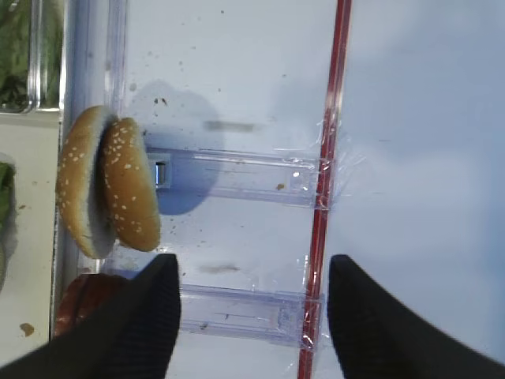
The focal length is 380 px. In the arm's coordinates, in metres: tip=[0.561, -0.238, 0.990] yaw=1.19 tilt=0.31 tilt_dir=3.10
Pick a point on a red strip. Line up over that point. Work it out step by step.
Red strip: pixel (334, 95)
Where the gripper would land: (276, 200)
Gap right in the picture ~ 0.043 m
Gap up in the picture ~ 0.079 m
Picture right, in the arm's axes = (cos(yaw), sin(yaw)) = (cos(1.19), sin(1.19)) = (0.372, 0.928)
Picture up, in the arm's axes = (-sin(yaw), cos(yaw)) = (-0.928, 0.372)
Move = gap right * picture right + gap up * picture up = 0.043 * (0.372, 0.928) + 0.079 * (-0.928, 0.372) = (-0.057, 0.069) m
Goal = tip + move = (0.561, -0.238) + (-0.057, 0.069) = (0.504, -0.169) m
Length of the move = sqrt((-0.057)**2 + 0.069**2) = 0.089 m
Lined up to begin with (within 0.02 m)? 0.089 >= 0.02, so no
